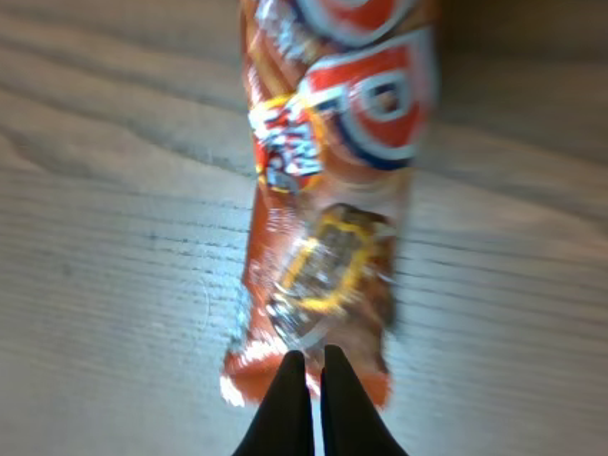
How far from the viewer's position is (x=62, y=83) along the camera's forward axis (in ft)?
0.449

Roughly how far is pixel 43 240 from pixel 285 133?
107mm

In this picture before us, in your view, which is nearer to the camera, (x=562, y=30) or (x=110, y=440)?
(x=562, y=30)

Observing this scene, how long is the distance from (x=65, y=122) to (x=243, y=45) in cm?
7.1

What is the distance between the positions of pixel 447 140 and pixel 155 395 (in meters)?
0.146

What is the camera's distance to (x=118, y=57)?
13.1cm

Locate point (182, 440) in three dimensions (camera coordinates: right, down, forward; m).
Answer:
(-0.050, 0.088, 0.193)

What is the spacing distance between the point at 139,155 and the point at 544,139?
116 mm

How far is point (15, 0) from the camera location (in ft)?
0.423

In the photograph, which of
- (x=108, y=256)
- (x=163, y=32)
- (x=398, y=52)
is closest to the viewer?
(x=398, y=52)

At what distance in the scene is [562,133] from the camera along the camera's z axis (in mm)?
119

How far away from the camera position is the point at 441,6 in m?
0.112

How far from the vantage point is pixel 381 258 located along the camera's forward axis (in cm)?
12.1

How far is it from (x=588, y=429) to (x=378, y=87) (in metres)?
0.137

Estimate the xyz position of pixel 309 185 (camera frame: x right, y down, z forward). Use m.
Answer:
(0.001, -0.010, 0.112)

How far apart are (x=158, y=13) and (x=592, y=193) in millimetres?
127

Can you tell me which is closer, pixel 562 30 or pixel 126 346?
pixel 562 30

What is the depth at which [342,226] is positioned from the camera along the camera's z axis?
115 millimetres

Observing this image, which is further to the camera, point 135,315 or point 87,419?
point 87,419

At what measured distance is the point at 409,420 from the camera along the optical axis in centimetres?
16.7

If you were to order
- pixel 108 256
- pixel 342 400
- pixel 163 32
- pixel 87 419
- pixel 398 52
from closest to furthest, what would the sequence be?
1. pixel 342 400
2. pixel 398 52
3. pixel 163 32
4. pixel 108 256
5. pixel 87 419

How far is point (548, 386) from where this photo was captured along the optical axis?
0.152 metres

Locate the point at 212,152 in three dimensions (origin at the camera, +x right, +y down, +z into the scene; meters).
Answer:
(-0.027, -0.023, 0.138)
